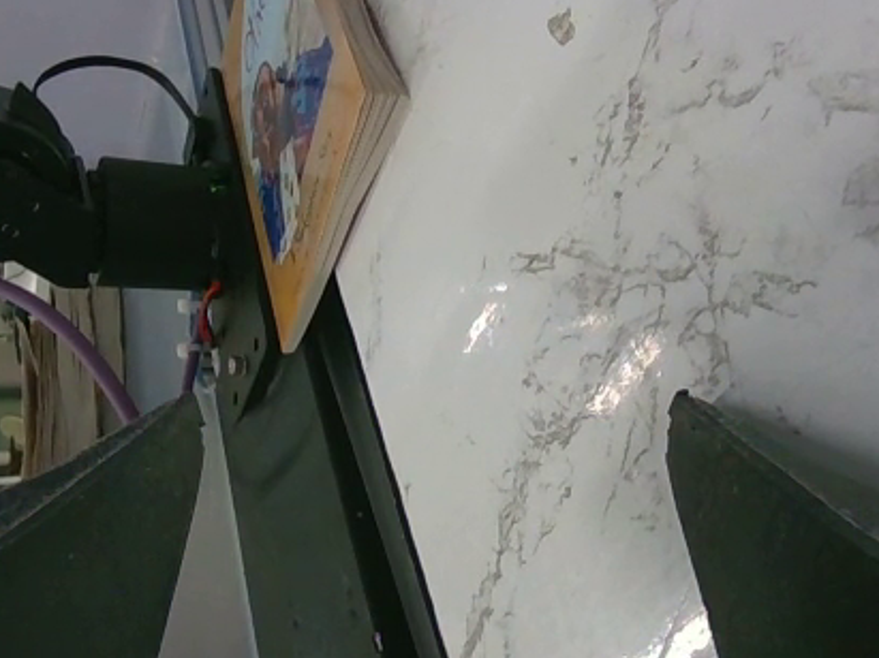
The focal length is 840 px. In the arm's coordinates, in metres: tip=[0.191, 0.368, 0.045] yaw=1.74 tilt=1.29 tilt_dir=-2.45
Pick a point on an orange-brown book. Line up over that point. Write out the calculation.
Orange-brown book: pixel (311, 80)
Spot straight below the gripper: (617, 414)
Gap right in the picture ≈ -0.154 m
Gap up in the picture ≈ 0.123 m
Picture right, in the arm's axes = (cos(yaw), sin(yaw)) = (cos(1.74), sin(1.74)) = (-0.168, 0.986)
Picture up, in the arm's axes = (-sin(yaw), cos(yaw)) = (-0.986, -0.168)
Move = gap right × picture right + gap up × picture up = -0.154 × (-0.168, 0.986) + 0.123 × (-0.986, -0.168) = (-0.095, -0.173) m
Goal = tip + move = (0.191, 0.368) + (-0.095, -0.173) = (0.096, 0.195) m
Distance to move = √((-0.095)² + (-0.173)²) = 0.197 m
Lined up already (within 0.02 m)? 0.197 ≥ 0.02, so no
